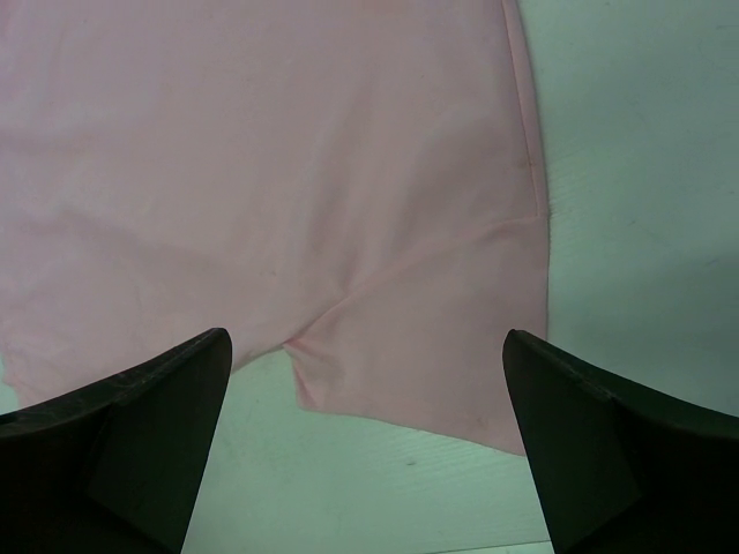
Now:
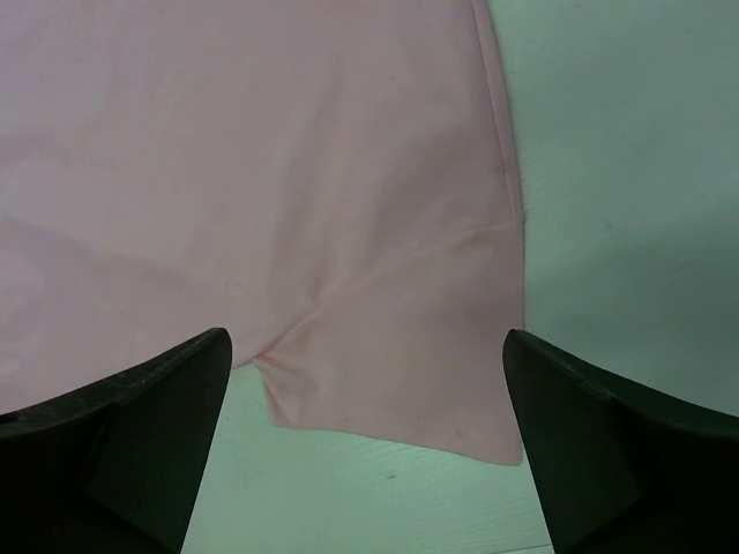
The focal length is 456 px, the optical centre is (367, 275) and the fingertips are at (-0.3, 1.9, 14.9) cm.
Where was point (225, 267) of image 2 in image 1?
[261, 256]
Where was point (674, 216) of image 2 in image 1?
[702, 213]
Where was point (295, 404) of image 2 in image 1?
[322, 389]
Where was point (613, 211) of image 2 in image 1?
[639, 207]
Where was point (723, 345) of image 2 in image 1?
out of view
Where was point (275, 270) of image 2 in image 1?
[307, 260]
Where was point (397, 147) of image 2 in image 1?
[426, 142]
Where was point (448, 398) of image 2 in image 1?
[470, 388]
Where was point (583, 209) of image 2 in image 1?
[609, 204]
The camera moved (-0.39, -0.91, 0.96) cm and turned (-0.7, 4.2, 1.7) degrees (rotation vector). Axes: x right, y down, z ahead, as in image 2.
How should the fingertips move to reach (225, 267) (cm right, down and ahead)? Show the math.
Same point in image 1: (261, 256)
Lens distortion: small
Without the rotation = (261, 256) rotated by (0.7, -4.2, -1.7) degrees = (224, 254)
Shift in y = 254 - 267 = -13 px
Pixels from centre = 254 - 275 = -21 px
Depth = (focal length * move down - pixels from centre * move ahead) / shift = (456 * (-0.91) - (-21) * 0.96) / (-13) = (-414.96 - (-20.16)) / (-13) = -394.8 / (-13) = 30.4 cm
Right of the camera = (x - centre x) * depth / focal length = (225 - 367) * 30.4 / 456 = -9.5 cm
Down from the camera = (y - centre y) * depth / focal length = (267 - 275) * 30.4 / 456 = -0.5 cm
Offset = (right, down, depth) - fingertips = (-9.5, -0.5, 30.4) - (-0.3, 1.9, 14.9) = (-9.2, -2.4, 15.5) cm
Between the fingers? no
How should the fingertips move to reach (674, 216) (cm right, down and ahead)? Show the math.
Same point in image 1: (702, 213)
Lens distortion: small
Without the rotation = (702, 213) rotated by (0.7, -4.2, -1.7) degrees = (652, 201)
Shift in x = 652 - 674 = -22 px
Pixels from centre = 652 - 367 = 285 px
Depth = (focal length * move right - pixels from centre * move ahead) / shift = (456 * (-0.39) - 285 * 0.96) / (-22) = (-177.84 - 273.6) / (-22) = -451.44 / (-22) = 20.5 cm
Right of the camera: about 14.0 cm
Down from the camera: about -2.7 cm
Offset = (right, down, depth) - fingertips = (14.0, -2.7, 20.5) - (-0.3, 1.9, 14.9) = (14.3, -4.6, 5.6) cm
Between the fingers? no
